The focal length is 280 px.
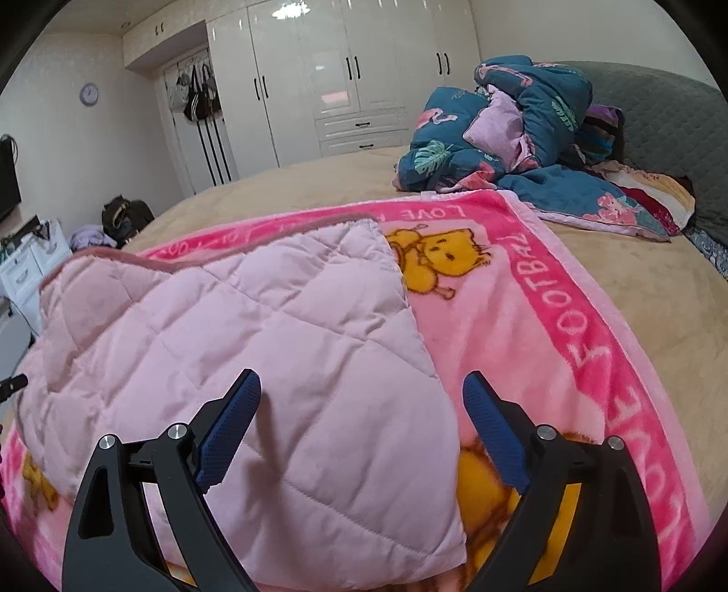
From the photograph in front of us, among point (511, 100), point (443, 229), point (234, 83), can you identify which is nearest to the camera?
point (443, 229)

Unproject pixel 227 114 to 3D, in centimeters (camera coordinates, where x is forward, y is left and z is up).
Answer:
(188.0, 119.3, 164.0)

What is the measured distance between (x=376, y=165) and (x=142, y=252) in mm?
934

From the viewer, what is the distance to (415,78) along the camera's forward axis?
1.853 metres

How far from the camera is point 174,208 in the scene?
118.9 centimetres

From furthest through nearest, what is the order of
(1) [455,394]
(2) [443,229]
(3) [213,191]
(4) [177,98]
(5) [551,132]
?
(4) [177,98]
(3) [213,191]
(5) [551,132]
(2) [443,229]
(1) [455,394]

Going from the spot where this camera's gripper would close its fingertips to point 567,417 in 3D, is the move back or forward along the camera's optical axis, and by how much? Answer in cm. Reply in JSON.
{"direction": "forward", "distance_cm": 3.6}

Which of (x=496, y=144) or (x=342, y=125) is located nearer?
(x=496, y=144)

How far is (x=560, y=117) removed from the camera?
0.503m

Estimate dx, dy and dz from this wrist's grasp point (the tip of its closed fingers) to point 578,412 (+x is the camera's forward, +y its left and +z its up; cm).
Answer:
(3.5, -17.8, -5.7)

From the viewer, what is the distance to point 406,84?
1.890 metres

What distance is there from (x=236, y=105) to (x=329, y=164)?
5.038 ft

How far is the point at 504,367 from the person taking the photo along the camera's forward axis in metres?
0.221

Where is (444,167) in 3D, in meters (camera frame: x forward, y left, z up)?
(0.623, -0.207, 0.329)

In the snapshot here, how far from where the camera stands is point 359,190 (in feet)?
2.549

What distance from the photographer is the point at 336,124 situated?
6.855 feet

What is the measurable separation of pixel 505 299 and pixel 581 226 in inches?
14.19

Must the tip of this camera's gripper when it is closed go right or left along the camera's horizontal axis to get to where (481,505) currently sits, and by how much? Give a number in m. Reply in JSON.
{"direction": "right", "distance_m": 0.076}

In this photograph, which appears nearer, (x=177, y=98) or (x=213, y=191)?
(x=213, y=191)

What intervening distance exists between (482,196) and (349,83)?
6.951ft

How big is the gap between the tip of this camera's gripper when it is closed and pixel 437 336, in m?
0.156

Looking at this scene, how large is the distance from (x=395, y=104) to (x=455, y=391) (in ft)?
8.316

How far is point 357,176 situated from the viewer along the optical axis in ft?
3.024

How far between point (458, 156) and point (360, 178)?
1.297ft

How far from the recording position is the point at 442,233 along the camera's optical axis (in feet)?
1.447

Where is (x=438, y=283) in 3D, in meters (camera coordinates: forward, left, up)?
(0.337, -0.095, 0.019)

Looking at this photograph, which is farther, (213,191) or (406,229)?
(213,191)
